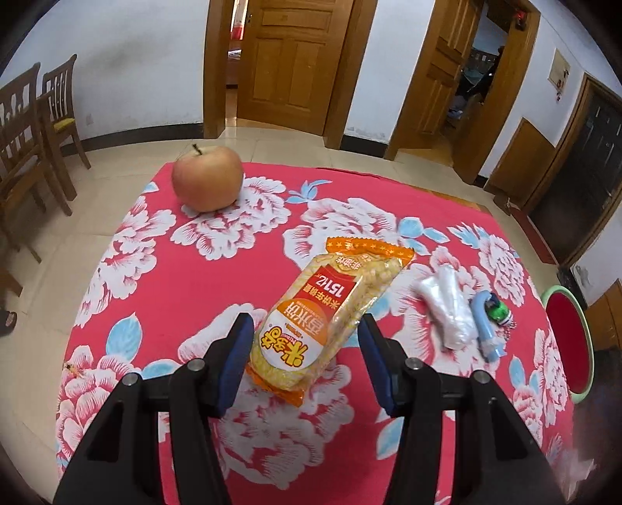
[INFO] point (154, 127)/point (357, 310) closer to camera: point (357, 310)
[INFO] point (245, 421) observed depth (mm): 116
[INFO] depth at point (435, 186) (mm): 1560
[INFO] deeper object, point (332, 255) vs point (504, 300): point (504, 300)
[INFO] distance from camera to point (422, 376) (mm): 67
